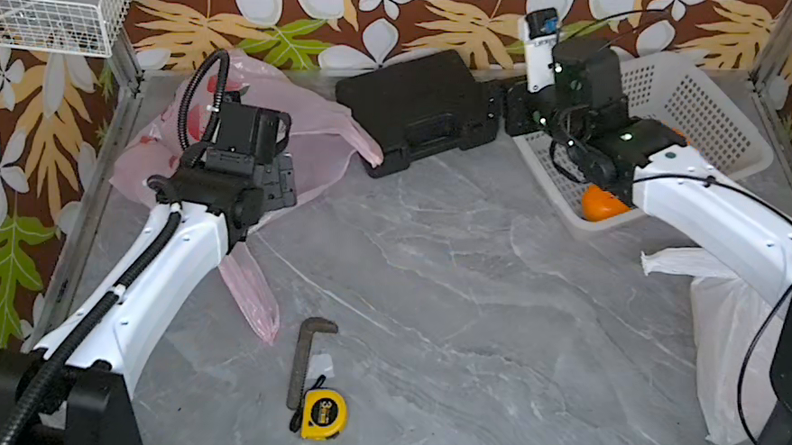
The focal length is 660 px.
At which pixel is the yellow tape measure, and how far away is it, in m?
(325, 416), 0.823 m
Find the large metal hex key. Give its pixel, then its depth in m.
(308, 327), 0.914 m
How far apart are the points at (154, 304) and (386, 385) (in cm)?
45.4
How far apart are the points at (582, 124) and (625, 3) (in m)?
0.548
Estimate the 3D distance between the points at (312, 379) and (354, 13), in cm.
61.6
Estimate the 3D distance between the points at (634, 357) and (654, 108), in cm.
45.2
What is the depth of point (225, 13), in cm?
116.5
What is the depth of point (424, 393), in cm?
86.8
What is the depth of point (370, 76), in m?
1.159
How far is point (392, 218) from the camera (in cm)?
103.4
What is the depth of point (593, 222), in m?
0.913
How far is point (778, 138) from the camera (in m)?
1.200
